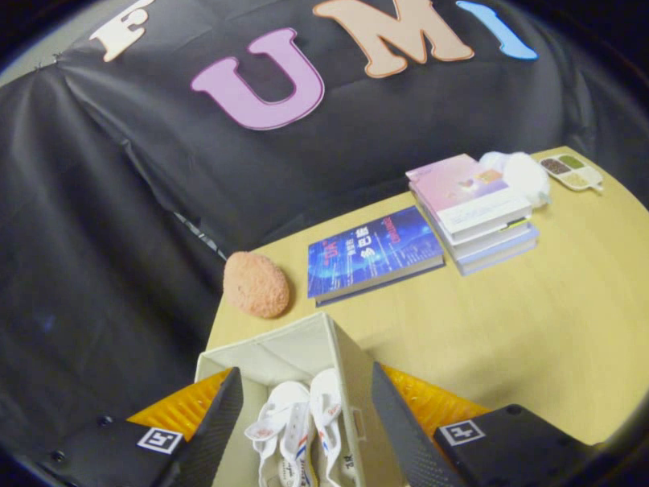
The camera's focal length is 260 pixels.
* **true width of the orange fuzzy ball:** 6.1 in
* **the blue book @ (x=373, y=253)–the orange fuzzy ball @ (x=256, y=284) distance:** 9.5 in
